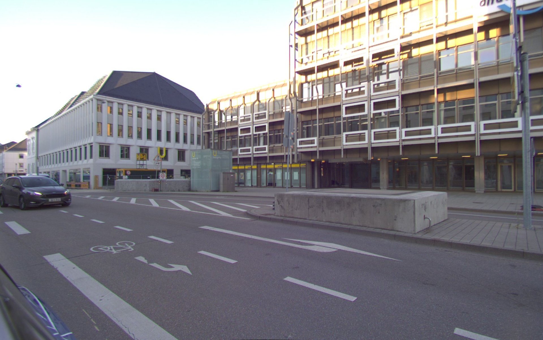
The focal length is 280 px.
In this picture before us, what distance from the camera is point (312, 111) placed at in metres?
29.0

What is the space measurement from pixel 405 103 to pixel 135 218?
22548mm

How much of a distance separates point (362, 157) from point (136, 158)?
100 ft

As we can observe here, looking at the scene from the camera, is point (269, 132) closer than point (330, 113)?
No

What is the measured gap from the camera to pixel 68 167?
48505 mm

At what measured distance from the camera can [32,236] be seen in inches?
267

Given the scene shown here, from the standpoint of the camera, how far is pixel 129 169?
44002 millimetres

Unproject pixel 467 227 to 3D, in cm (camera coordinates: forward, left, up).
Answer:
(678, -480, -136)

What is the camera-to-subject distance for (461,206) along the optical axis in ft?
44.2

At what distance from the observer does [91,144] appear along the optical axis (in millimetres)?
41563

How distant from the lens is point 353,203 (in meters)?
6.84

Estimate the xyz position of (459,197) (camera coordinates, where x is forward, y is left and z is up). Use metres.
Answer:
(20.32, -13.84, -1.98)

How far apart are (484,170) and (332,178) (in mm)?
16648

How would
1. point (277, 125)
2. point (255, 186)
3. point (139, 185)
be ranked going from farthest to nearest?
point (255, 186) > point (277, 125) > point (139, 185)

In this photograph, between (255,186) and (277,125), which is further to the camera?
(255,186)

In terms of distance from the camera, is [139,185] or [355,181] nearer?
[139,185]

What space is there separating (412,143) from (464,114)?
885cm

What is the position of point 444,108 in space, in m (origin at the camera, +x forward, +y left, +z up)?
(22.07, -13.87, 4.58)

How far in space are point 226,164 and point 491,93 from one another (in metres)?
22.4

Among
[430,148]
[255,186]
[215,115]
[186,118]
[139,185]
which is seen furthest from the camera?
[186,118]

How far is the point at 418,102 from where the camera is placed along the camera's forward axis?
2304cm

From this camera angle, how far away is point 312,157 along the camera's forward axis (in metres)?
28.8

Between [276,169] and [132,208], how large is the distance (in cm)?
2417
